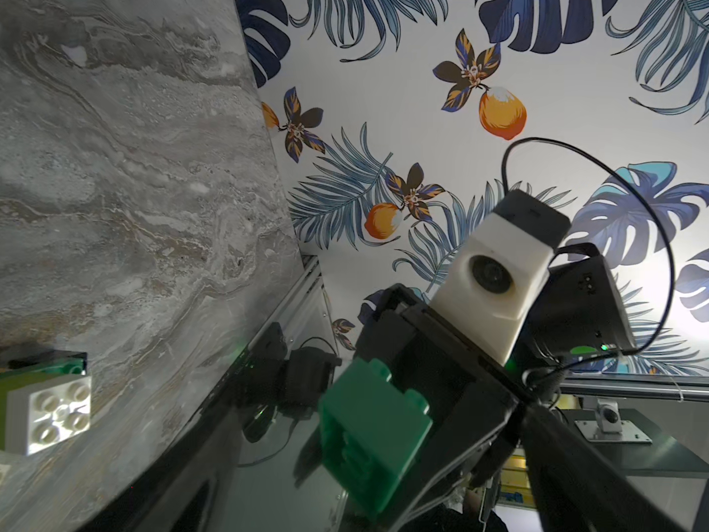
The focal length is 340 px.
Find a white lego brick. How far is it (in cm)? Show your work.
Position in the image: (47, 408)
Edge pixels: (39, 382), (56, 443)
Span in pixels = sqrt((56 - 39)^2 + (443 - 382)^2) = 63 px
Actual span: about 3.6 cm
Distance = focal length * actual span / span in pixels = 340 * 3.6 / 63 = 19.4 cm
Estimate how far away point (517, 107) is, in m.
0.581
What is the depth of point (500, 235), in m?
0.162
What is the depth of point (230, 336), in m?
0.514
